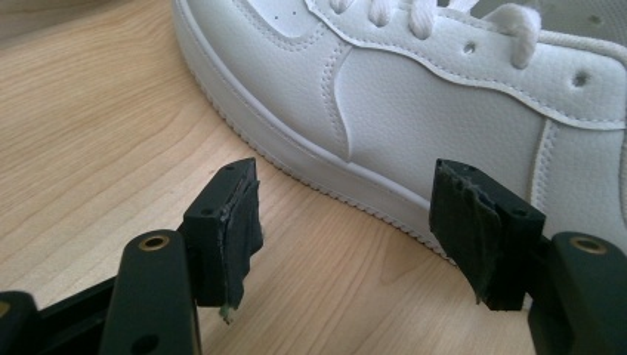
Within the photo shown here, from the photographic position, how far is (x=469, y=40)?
0.105m

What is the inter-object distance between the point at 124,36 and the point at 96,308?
0.157 metres

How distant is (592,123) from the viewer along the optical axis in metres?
0.093

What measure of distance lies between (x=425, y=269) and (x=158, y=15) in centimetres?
20.0

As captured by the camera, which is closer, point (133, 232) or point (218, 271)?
point (218, 271)

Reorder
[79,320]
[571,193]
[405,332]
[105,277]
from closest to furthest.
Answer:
[79,320] → [571,193] → [105,277] → [405,332]

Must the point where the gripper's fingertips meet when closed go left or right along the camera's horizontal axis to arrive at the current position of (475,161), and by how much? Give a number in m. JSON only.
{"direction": "right", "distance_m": 0.048}

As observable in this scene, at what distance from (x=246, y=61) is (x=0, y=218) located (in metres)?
0.113

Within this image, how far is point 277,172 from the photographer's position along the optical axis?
161mm

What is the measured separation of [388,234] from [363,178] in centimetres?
4.0

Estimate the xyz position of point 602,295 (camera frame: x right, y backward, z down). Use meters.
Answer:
(0.047, -0.052, 0.019)

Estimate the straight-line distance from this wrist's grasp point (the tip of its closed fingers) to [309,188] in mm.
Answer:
52

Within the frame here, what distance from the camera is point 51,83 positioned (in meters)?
0.148

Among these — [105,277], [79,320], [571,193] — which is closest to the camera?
[79,320]

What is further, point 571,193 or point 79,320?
point 571,193

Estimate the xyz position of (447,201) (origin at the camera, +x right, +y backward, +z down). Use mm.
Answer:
(38, -91, 7)

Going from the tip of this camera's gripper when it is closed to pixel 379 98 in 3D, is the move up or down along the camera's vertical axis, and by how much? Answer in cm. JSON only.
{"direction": "up", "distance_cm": 3.2}

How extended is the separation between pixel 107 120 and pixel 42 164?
3.1 centimetres

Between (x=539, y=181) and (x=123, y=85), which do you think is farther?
(x=123, y=85)

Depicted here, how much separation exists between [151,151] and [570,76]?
16.1cm

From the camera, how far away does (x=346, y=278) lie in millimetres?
148

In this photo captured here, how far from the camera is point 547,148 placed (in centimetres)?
10.0

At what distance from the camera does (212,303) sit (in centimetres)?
7.5

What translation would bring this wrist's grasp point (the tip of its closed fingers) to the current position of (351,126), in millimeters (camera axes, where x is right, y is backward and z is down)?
(5, -17, -22)

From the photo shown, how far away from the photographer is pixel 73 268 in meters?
0.122

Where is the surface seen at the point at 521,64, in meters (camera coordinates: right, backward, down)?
(0.064, -0.098, -0.035)

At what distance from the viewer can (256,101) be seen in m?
0.142
